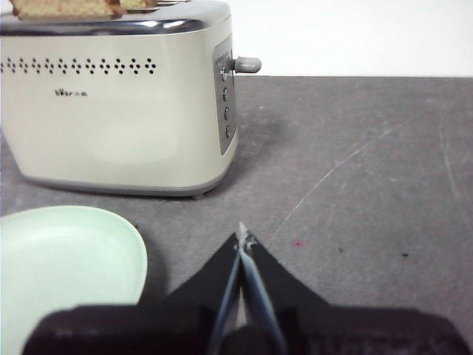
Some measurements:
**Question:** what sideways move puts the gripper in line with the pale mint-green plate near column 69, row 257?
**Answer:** About 15.4 centimeters left, I think.

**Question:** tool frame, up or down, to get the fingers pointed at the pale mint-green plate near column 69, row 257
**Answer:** It's down in the gripper's frame.

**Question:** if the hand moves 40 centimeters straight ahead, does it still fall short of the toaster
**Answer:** No

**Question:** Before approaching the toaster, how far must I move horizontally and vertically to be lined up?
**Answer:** Just 11.0 centimeters left and 2.3 centimeters up.

